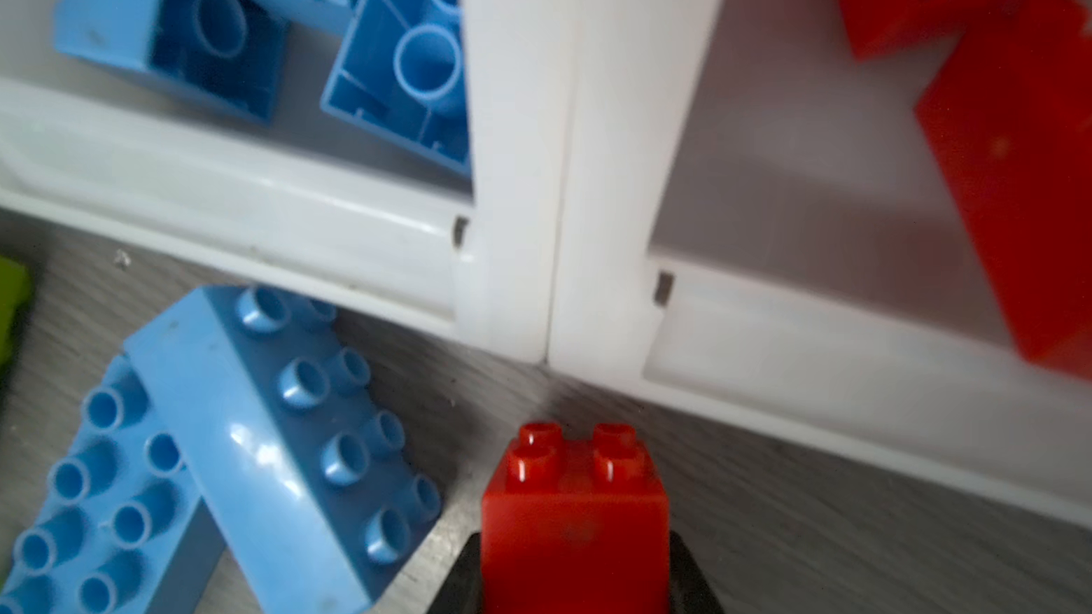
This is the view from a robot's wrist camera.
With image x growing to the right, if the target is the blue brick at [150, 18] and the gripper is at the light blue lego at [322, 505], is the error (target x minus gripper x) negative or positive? Negative.
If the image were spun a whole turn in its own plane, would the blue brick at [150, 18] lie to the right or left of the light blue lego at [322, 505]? Left.
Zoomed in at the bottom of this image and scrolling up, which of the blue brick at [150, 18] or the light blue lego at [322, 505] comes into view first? The light blue lego.
